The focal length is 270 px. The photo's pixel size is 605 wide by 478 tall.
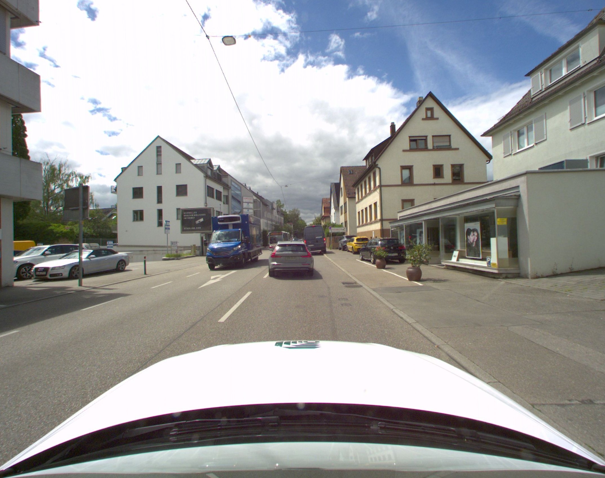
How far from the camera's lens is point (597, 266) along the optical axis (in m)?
8.17

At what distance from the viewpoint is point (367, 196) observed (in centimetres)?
2779

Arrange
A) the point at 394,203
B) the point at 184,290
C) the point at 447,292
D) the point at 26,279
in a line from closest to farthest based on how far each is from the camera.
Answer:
the point at 447,292, the point at 184,290, the point at 26,279, the point at 394,203

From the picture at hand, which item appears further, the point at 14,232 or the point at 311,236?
the point at 311,236

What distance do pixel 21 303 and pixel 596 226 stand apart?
16.5 metres

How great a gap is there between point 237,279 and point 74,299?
16.3ft

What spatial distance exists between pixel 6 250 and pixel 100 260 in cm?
383

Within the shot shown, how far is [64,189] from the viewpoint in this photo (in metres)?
10.7

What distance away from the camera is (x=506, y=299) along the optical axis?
624cm

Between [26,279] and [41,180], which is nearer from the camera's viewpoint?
[41,180]

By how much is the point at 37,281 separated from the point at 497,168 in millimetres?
25609

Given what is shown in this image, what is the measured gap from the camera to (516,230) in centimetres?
848

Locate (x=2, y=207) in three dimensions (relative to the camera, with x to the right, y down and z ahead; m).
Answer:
(-11.52, -1.21, 10.08)

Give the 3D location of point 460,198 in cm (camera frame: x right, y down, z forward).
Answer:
(652, -165, 1159)

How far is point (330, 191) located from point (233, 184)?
21.5 metres

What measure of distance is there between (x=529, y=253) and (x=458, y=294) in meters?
3.18

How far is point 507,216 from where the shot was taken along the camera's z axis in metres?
8.56

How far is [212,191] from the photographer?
133ft

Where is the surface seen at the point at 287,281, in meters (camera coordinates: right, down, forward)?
(-0.56, 1.52, 9.98)

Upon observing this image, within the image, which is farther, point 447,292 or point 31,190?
point 31,190

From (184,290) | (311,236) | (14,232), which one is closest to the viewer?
(184,290)

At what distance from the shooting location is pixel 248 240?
15875 millimetres

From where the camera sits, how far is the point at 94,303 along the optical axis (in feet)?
23.4
